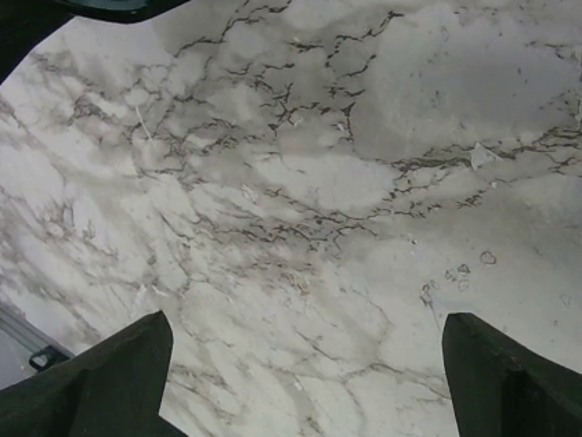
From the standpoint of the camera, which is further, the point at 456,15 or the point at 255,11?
the point at 255,11

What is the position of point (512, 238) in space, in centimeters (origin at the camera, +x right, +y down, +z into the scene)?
(7.4, 0.7, 17.6)

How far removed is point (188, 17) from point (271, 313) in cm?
15.3

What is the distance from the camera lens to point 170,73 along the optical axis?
266mm

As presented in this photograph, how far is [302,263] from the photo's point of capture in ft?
0.85

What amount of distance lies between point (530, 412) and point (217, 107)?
0.20m

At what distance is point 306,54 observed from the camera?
0.668ft

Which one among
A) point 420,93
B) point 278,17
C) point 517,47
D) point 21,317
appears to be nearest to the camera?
point 517,47

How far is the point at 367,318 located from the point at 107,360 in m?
0.16

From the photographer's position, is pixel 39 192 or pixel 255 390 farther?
pixel 39 192

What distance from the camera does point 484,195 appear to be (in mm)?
176

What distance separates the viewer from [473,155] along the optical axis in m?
0.17

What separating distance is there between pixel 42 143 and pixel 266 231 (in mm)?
228

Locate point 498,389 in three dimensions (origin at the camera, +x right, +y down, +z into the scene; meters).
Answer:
(0.040, 0.033, 0.100)

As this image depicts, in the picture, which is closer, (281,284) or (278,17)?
(278,17)

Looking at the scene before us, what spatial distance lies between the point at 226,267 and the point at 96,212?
0.462 feet

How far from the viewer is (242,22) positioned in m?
0.22

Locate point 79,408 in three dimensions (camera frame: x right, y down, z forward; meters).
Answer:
(-0.036, 0.033, 0.093)

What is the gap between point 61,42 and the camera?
32.4 centimetres

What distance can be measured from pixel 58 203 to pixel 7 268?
271mm

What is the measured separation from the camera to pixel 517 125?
0.16m

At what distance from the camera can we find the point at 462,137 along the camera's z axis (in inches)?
6.82

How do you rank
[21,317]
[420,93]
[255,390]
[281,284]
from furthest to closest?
[21,317] → [255,390] → [281,284] → [420,93]
